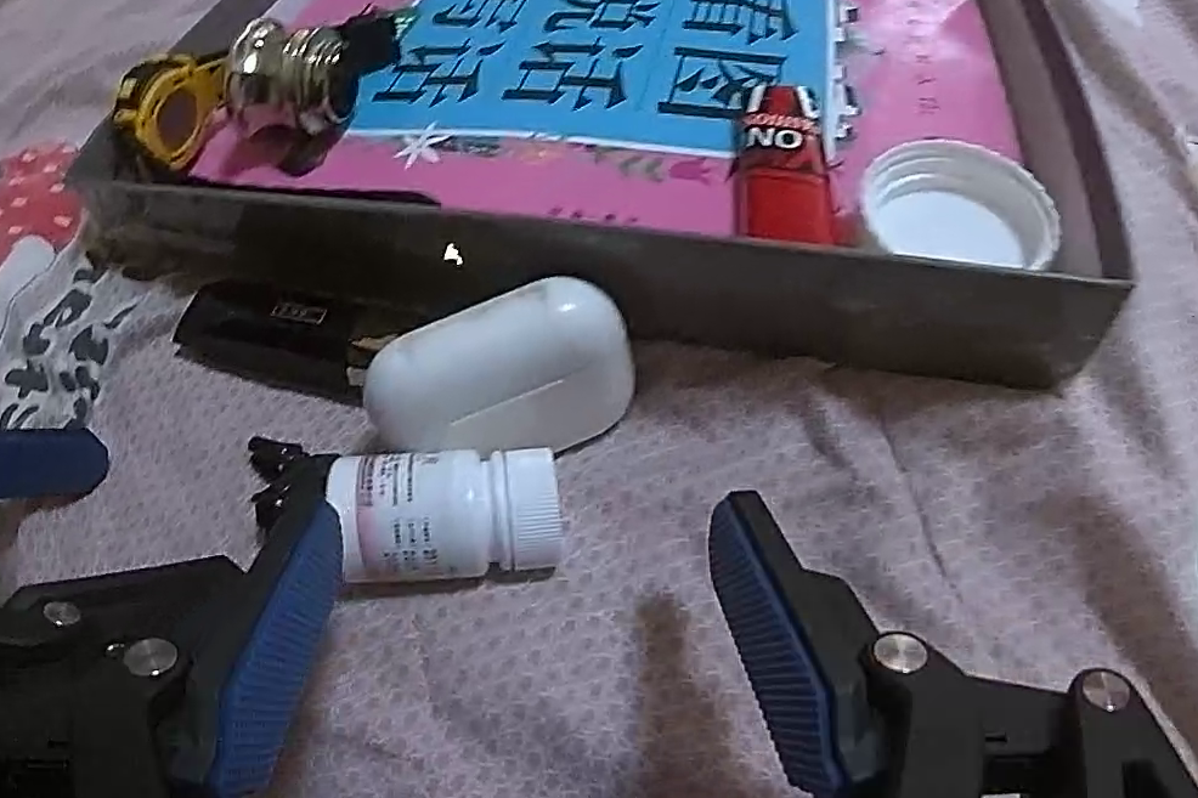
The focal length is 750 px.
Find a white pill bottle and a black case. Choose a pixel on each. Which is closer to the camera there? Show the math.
White pill bottle: pixel (448, 510), depth ≈ 14.1 cm
Black case: pixel (272, 322), depth ≈ 19.0 cm
Depths: 14.1 < 19.0
Answer: white pill bottle
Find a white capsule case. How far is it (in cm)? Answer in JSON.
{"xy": [503, 364], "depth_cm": 15.3}
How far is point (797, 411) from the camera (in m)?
0.160
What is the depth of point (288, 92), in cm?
21.9
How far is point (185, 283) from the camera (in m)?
0.218
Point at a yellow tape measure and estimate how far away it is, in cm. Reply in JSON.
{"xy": [163, 115], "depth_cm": 22.6}
